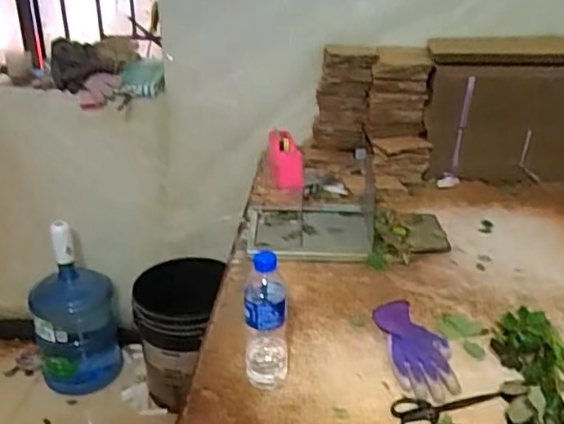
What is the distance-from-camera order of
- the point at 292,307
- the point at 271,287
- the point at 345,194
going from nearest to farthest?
the point at 271,287 → the point at 292,307 → the point at 345,194

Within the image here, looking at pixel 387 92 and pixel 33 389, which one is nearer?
pixel 387 92

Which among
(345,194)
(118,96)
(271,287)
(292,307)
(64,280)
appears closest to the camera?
(271,287)

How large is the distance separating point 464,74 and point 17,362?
1.660 meters

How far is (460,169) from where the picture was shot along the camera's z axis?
1523 mm

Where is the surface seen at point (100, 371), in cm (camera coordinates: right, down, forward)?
(-60.0, 52.7, 197.8)

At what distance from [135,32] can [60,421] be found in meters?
1.192

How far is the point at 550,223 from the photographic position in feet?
4.335

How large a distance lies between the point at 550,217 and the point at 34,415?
1.582m

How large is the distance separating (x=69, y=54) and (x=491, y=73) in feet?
3.754

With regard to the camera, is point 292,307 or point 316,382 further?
point 292,307

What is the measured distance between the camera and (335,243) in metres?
1.220

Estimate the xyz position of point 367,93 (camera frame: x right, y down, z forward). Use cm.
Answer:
(21.2, -29.4, 148.4)

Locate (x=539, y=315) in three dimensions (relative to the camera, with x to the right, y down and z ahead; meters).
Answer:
(0.404, 0.162, 0.934)

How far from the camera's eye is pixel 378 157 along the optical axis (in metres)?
1.436

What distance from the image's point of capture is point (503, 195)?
1.455m

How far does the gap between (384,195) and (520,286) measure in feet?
1.224

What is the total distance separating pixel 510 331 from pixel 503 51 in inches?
25.10

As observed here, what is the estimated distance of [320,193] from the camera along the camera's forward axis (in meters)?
1.412

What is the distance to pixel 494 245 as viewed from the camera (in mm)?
1257

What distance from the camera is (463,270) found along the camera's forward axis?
1.175 metres

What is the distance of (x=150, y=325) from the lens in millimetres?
1745

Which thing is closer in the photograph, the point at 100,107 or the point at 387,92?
the point at 387,92
